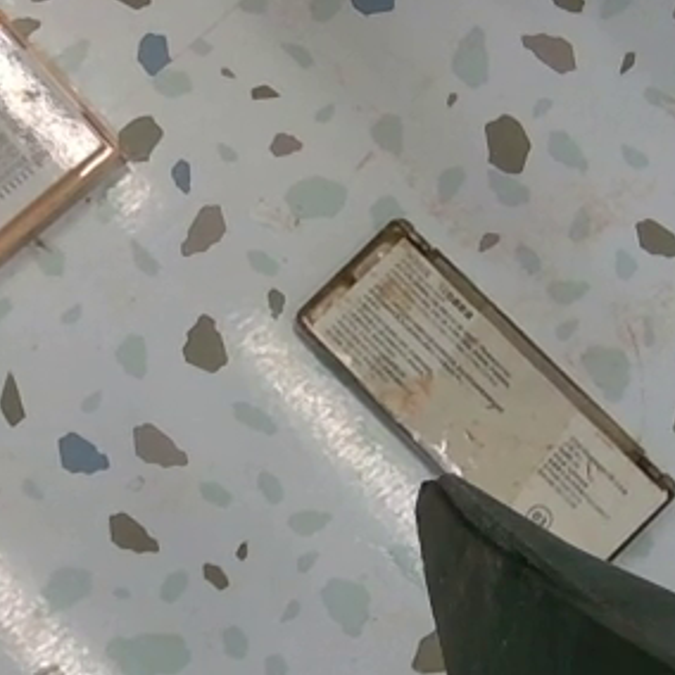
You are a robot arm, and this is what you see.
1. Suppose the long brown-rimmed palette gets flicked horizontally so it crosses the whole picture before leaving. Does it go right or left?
left
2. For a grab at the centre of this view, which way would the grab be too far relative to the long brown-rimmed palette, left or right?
left
